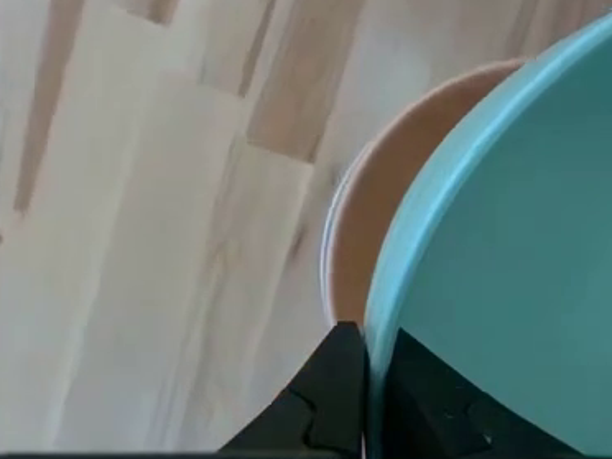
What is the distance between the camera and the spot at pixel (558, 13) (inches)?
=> 11 inches
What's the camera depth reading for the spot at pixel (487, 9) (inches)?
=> 11 inches
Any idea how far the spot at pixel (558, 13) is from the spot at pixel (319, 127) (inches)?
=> 6 inches
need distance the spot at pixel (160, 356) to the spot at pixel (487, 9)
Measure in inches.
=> 10 inches
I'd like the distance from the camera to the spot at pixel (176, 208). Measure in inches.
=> 11 inches
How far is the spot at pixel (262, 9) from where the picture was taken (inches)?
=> 11 inches
